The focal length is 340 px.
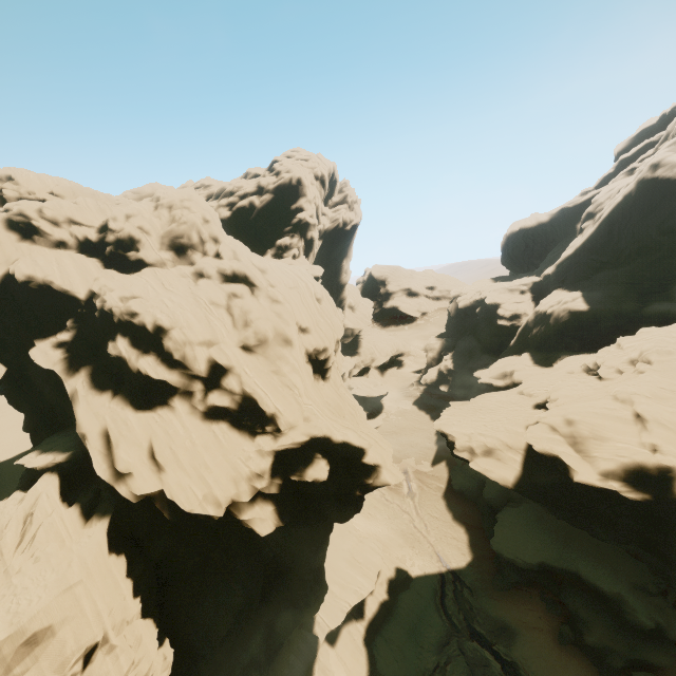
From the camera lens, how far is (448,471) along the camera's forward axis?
49812 millimetres

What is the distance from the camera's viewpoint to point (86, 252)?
34.9 metres

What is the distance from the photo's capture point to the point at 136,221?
36.2 metres

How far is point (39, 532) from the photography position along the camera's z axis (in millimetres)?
19297

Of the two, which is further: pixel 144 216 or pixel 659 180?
pixel 659 180

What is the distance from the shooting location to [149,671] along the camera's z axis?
18906mm

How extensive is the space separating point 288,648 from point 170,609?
12351 millimetres

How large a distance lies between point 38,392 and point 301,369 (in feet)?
78.2

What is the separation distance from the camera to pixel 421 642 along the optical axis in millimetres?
31875

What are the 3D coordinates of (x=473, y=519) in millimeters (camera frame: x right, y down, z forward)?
(17154, 22895, 42719)

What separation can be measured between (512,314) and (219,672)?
5722 centimetres

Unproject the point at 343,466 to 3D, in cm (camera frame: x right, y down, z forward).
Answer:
(44, 973, 2562)

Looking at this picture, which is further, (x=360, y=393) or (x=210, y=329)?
(x=360, y=393)

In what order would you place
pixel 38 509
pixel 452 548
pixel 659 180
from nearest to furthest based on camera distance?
1. pixel 38 509
2. pixel 452 548
3. pixel 659 180

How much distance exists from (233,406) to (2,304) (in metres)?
23.1

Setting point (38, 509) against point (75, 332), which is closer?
point (38, 509)

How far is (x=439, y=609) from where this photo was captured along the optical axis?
113 ft

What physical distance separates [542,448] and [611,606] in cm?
1422

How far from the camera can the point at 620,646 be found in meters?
26.1

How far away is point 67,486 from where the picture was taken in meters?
23.8

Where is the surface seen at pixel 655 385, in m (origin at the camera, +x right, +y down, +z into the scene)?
(25.84, 3.83, 27.52)

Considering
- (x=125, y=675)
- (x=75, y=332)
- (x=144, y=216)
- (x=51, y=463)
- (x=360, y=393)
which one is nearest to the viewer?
(x=125, y=675)

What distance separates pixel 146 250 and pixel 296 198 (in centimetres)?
2387
